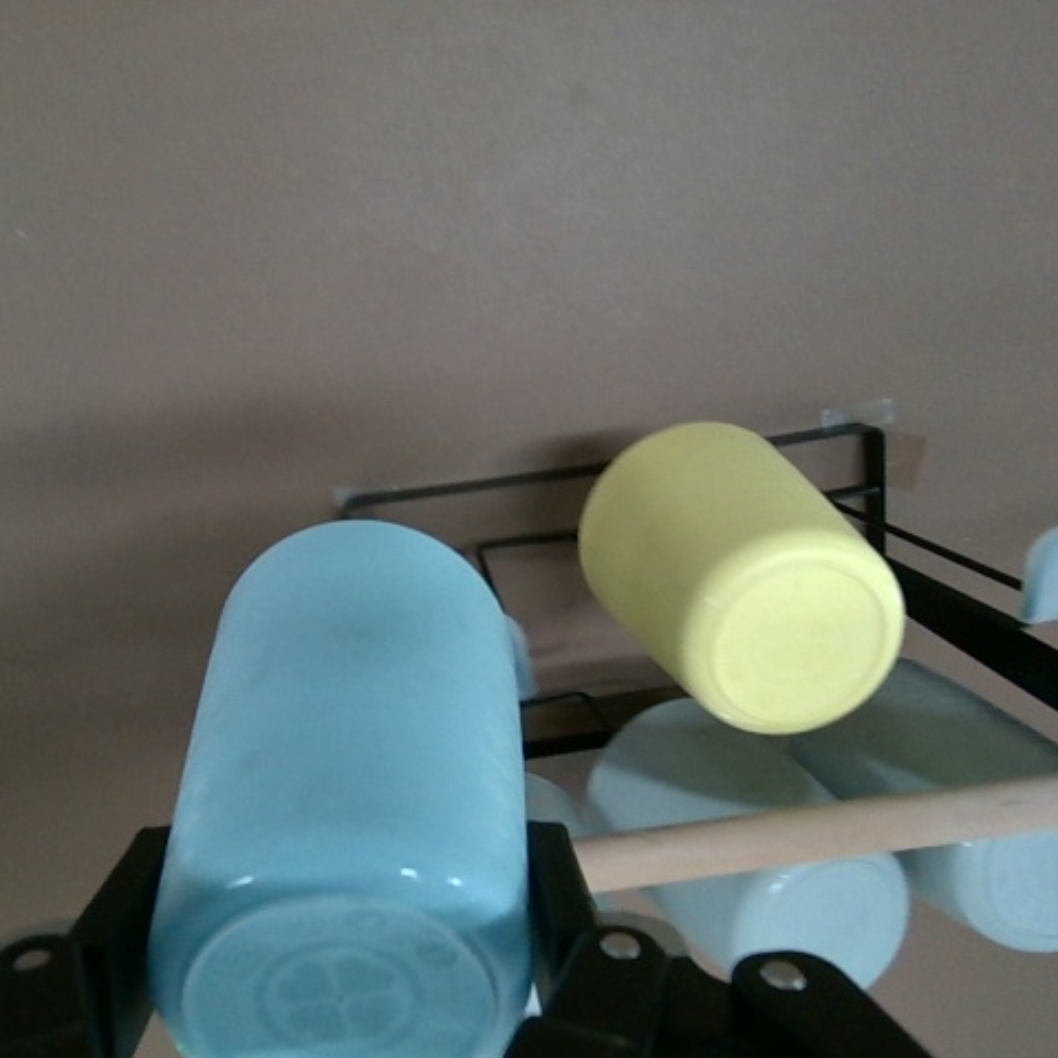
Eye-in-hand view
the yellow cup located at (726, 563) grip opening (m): 0.061
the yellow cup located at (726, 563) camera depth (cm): 20.8
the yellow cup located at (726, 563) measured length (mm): 99
